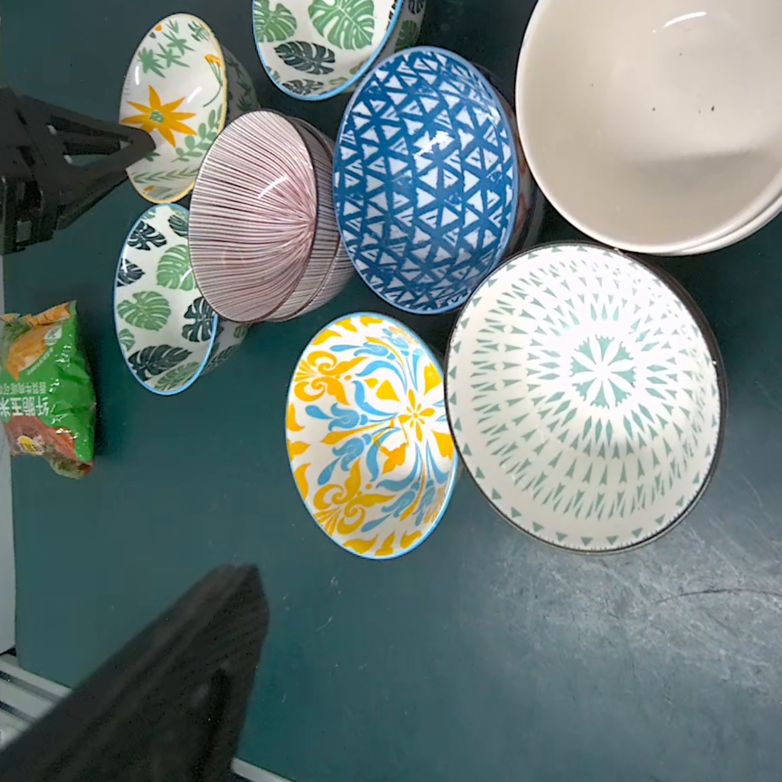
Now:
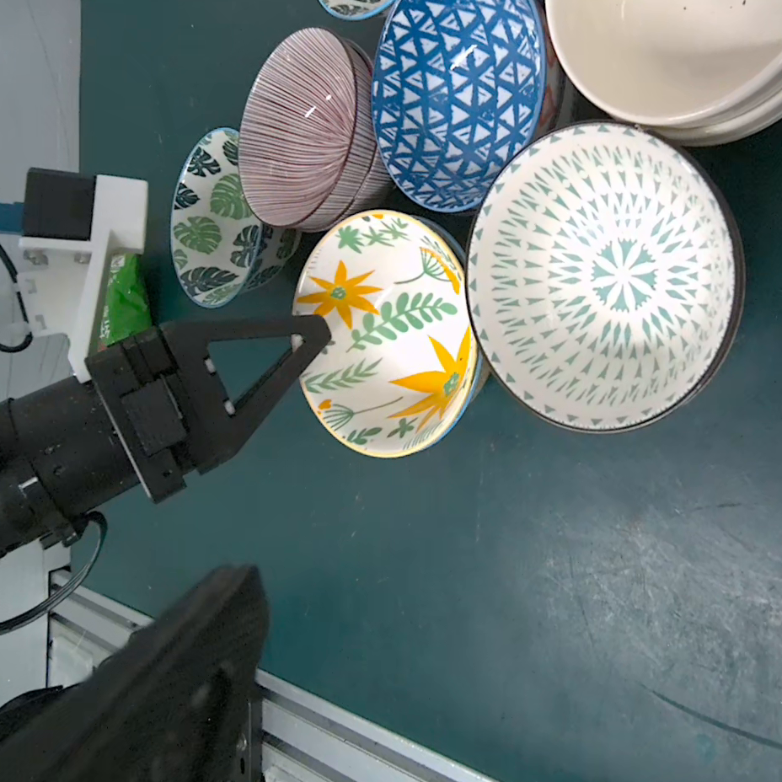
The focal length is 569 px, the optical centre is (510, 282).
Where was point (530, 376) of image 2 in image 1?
[515, 487]
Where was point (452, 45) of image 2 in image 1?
[414, 129]
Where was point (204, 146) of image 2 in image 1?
[147, 220]
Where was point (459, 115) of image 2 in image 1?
[425, 198]
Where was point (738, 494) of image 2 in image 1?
[722, 581]
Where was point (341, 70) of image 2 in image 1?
[297, 150]
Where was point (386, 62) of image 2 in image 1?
[347, 152]
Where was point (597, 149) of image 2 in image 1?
[574, 262]
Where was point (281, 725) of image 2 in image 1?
out of view
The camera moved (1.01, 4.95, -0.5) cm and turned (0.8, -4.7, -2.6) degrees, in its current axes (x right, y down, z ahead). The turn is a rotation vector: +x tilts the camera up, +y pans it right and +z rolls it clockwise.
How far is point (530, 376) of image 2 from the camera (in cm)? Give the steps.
Same point in image 1: (515, 487)
Lens distortion: small, but non-square pixels can throw off triangulation
Estimated depth ≈ 25.2 cm
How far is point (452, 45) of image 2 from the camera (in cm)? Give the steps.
Same point in image 1: (414, 129)
Lens distortion: small, but non-square pixels can throw off triangulation
Estimated depth ≈ 32.3 cm
